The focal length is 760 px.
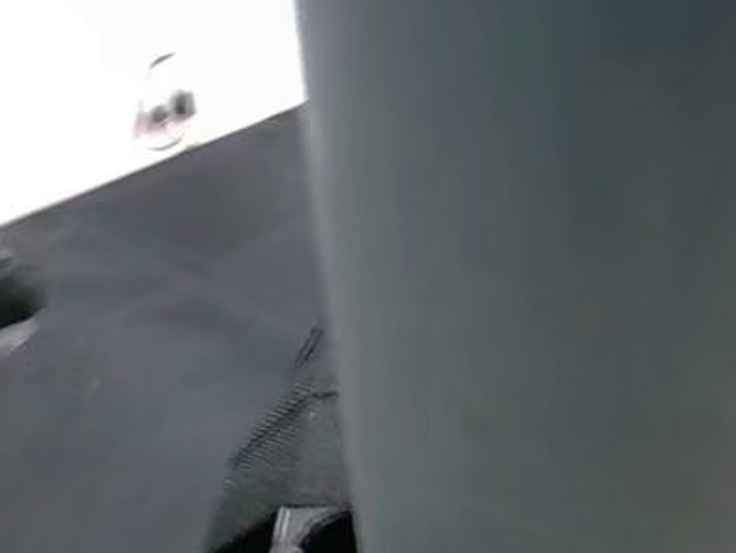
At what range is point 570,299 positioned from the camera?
4.3cm

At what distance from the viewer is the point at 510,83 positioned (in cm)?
3.9

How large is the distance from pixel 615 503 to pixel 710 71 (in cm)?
2.8

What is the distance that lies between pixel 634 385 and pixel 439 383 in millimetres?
13

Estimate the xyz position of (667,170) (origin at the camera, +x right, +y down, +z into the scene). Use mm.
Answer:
(16, -6, 38)

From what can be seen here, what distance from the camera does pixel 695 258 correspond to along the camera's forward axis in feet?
0.129

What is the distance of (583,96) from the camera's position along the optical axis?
0.124 ft

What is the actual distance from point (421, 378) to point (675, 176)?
2.2 centimetres

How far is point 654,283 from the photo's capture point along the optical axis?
0.133 feet

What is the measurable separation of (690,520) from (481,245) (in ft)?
0.074

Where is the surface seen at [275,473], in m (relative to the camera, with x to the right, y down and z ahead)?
(-0.008, 0.018, 0.070)

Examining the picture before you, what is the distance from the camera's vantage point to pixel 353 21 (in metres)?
0.045

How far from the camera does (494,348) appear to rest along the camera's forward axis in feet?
0.154

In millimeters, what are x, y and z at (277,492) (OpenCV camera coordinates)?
(-8, 19, 68)

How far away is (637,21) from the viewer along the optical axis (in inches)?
1.40

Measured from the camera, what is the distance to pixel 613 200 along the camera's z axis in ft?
0.130

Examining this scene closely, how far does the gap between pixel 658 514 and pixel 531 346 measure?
14mm
